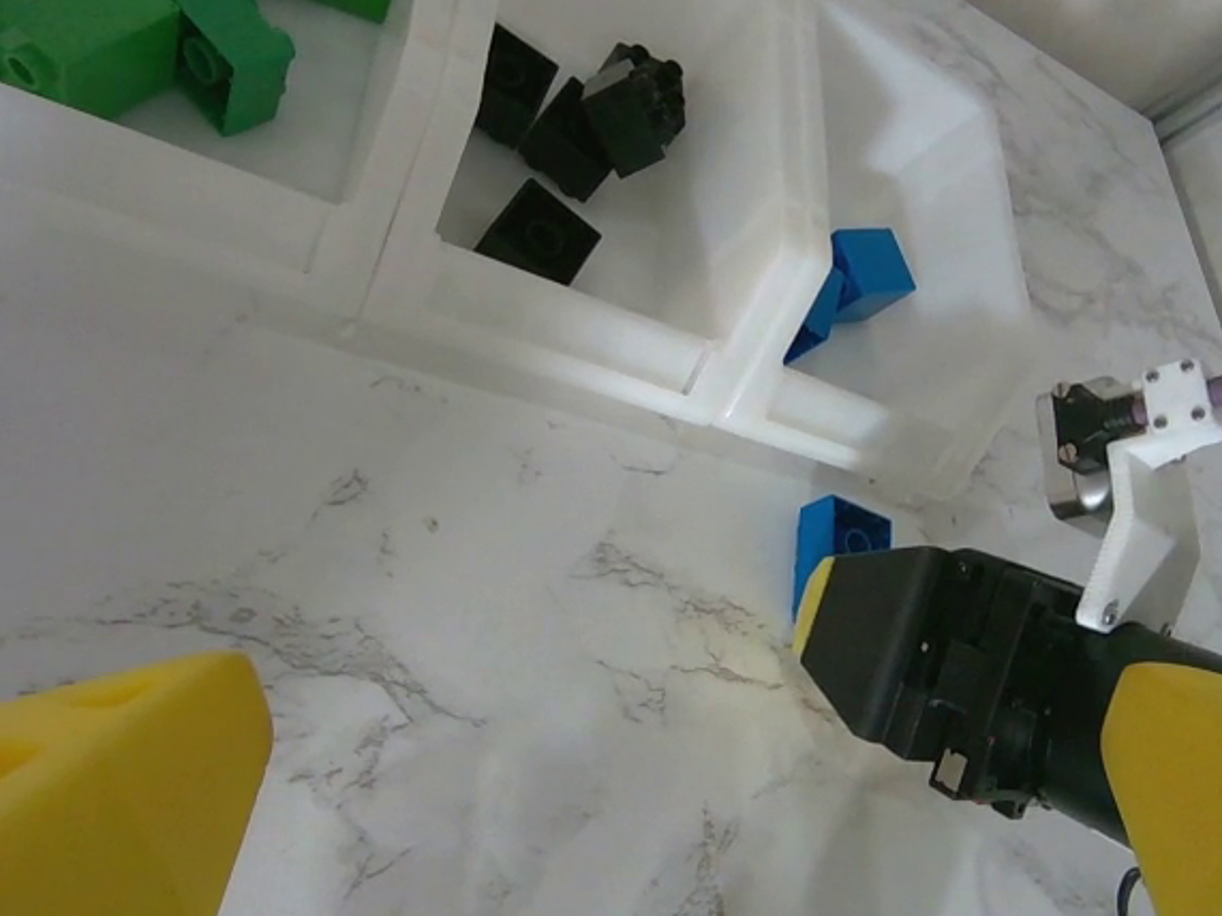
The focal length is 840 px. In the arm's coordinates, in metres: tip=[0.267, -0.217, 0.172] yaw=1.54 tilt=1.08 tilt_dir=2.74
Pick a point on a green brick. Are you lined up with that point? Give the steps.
Green brick: pixel (88, 33)
Spot straight below the gripper: (337, 773)
Offset right in the image: about -0.103 m
Offset up in the image: about 0.171 m
Image right, in the arm's axes = (cos(yaw), sin(yaw)) = (cos(1.54), sin(1.54)) = (0.031, 1.000)
Image up, in the arm's axes = (-sin(yaw), cos(yaw)) = (-1.000, 0.031)
Move = offset right * image right + offset up * image up = -0.103 * (0.031, 1.000) + 0.171 * (-1.000, 0.031) = (-0.174, -0.098) m
Goal = tip + move = (0.267, -0.217) + (-0.174, -0.098) = (0.093, -0.315) m
Length of the move = sqrt((-0.174)^2 + (-0.098)^2) = 0.200 m
Lined up (within 0.02 m)? 0.200 >= 0.02, so no
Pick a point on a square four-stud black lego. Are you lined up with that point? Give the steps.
Square four-stud black lego: pixel (536, 236)
Spot straight below the gripper: (337, 773)
Offset right in the image: about 0.027 m
Offset up in the image: about 0.170 m
Image right, in the arm's axes = (cos(yaw), sin(yaw)) = (cos(1.54), sin(1.54)) = (0.031, 1.000)
Image up, in the arm's axes = (-sin(yaw), cos(yaw)) = (-1.000, 0.031)
Move = offset right * image right + offset up * image up = 0.027 * (0.031, 1.000) + 0.170 * (-1.000, 0.031) = (-0.169, 0.032) m
Goal = tip + move = (0.267, -0.217) + (-0.169, 0.032) = (0.098, -0.185) m
Length of the move = sqrt((-0.169)^2 + 0.032^2) = 0.172 m
Lined up (within 0.02 m)? 0.172 >= 0.02, so no
